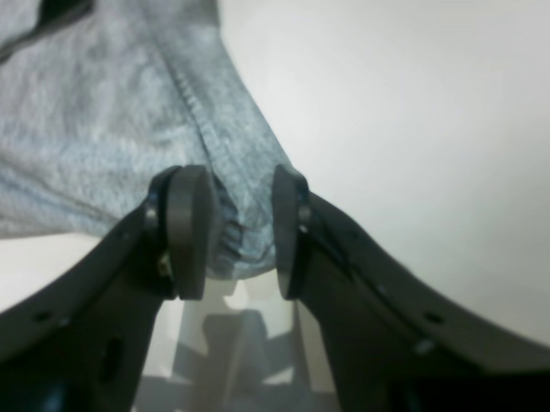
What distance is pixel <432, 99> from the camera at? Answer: about 10.8 cm
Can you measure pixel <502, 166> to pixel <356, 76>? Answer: about 5.7 cm
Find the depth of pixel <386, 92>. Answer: about 11.0 cm
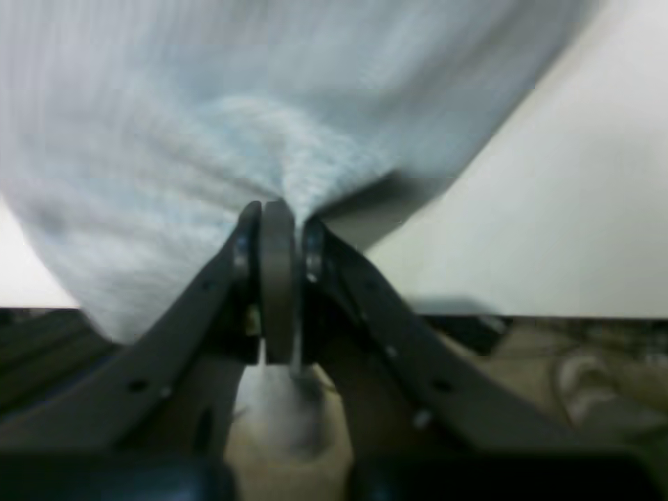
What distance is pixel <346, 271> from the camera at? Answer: about 8.6 cm
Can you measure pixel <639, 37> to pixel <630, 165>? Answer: about 3.6 cm
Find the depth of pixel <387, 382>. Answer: about 6.3 cm
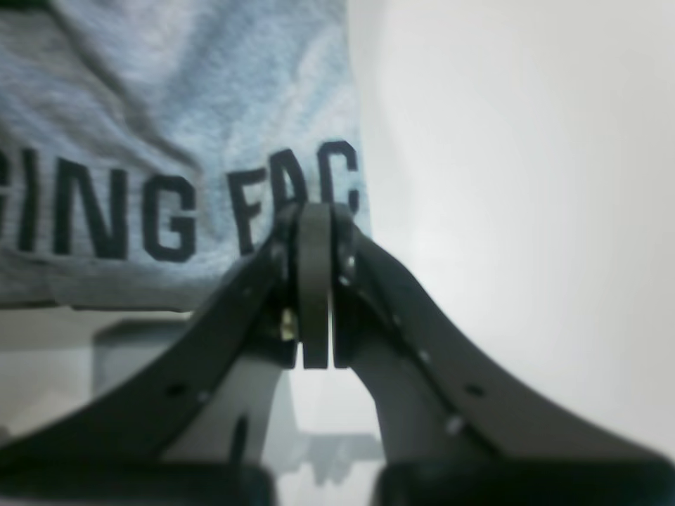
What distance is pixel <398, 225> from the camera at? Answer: about 18.0 cm
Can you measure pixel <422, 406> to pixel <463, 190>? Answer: about 14.3 cm
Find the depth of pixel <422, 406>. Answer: about 6.3 cm
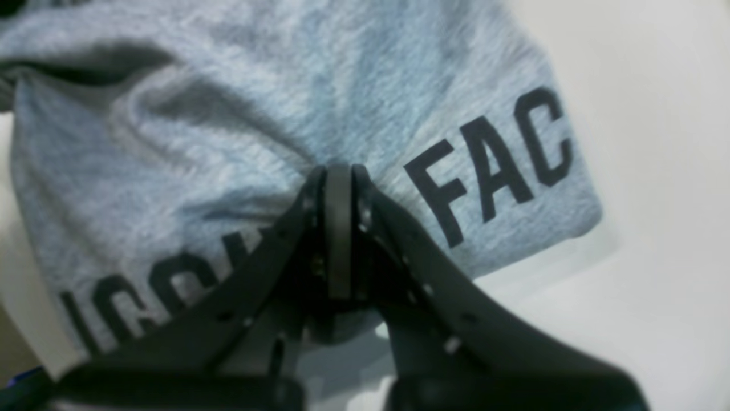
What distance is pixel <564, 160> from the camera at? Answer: about 11.8 cm
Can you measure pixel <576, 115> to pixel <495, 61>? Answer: about 4.3 cm
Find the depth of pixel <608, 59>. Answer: about 13.0 cm
